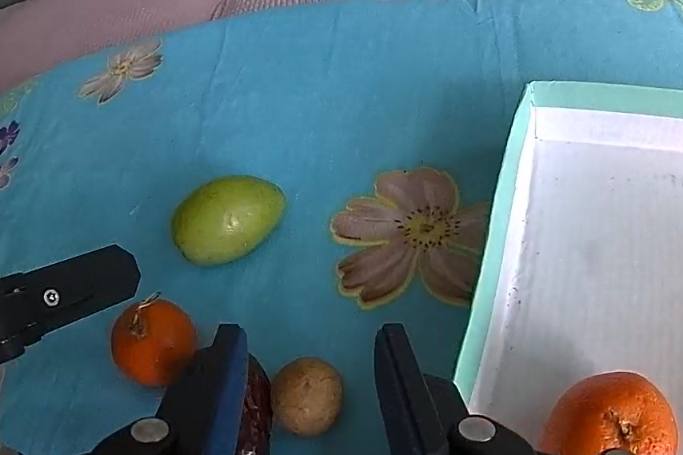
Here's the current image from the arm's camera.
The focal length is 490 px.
Q: If this image were projected onto a see-through screen, is the box at pixel x=500, y=223 on the left or right for viewers behind the screen? Format: JSON
A: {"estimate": "left"}
Q: With x increasing rightward, is the step dx from the image centre to the green fruit at pixel x=227, y=219 positive? Format: JSON
A: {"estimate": "no"}
Q: Which side edge of the image, left or right, would the green fruit at pixel x=227, y=219 reach first if pushed sideways along the shortest route out? Format: JSON
A: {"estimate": "left"}
